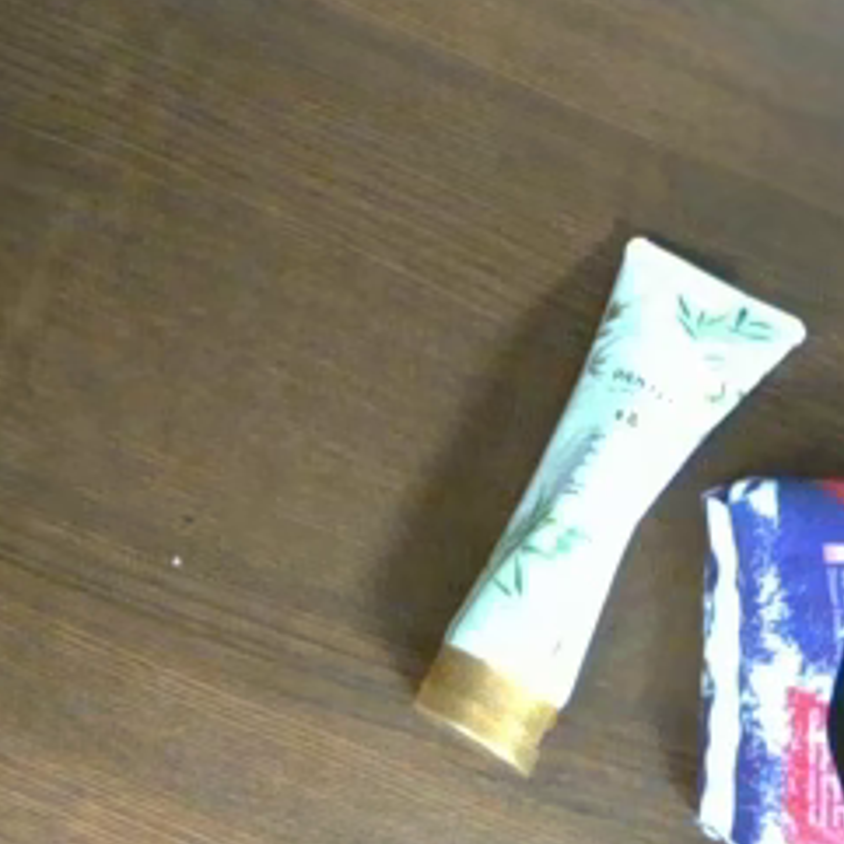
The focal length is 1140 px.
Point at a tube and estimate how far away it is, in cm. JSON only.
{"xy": [691, 337], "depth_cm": 45.5}
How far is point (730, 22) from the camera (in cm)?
52.1
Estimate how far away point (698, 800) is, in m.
0.442
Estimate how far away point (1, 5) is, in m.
0.491
